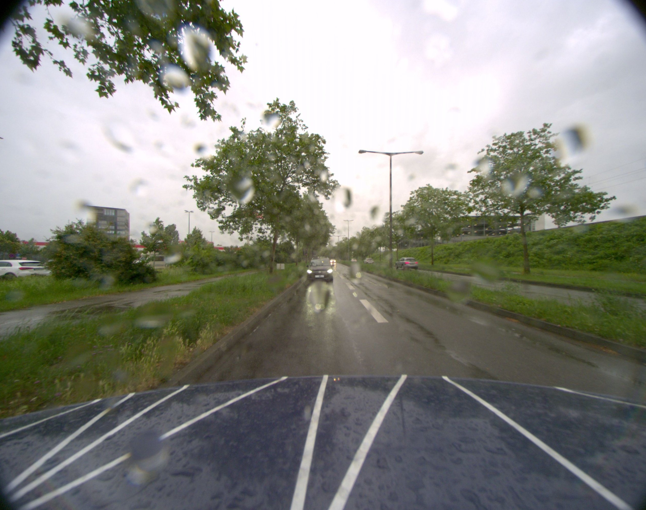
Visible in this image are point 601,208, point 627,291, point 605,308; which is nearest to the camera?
point 605,308

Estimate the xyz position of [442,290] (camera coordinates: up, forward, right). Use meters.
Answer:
(-1.39, 8.91, 4.62)

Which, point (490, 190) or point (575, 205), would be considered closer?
point (575, 205)

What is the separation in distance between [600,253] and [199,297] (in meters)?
34.5

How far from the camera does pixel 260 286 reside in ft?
33.3

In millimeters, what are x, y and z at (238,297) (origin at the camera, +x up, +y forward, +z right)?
(-1640, 9004, -3275)

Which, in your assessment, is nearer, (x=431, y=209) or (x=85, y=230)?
(x=85, y=230)

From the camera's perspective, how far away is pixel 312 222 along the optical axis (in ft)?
102

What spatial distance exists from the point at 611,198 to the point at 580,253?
48.3 ft

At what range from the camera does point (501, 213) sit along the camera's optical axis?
758 inches

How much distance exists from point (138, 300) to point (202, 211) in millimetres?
5276

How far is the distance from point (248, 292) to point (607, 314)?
10.2 meters

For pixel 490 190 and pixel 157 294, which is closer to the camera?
pixel 157 294

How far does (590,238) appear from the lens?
2521cm

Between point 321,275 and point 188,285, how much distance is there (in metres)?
8.51

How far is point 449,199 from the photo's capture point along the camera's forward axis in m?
29.3

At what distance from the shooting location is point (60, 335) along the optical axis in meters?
3.95

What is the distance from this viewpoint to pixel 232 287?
31.7ft

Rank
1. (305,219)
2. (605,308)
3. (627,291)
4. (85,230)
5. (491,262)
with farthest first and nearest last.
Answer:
(491,262) > (305,219) > (85,230) > (627,291) > (605,308)

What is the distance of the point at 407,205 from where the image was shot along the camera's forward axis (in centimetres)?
3156

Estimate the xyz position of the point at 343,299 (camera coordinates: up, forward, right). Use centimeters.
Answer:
(-178, 908, 81)

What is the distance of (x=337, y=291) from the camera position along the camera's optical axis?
36.6ft

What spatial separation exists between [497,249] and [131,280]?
47582 millimetres
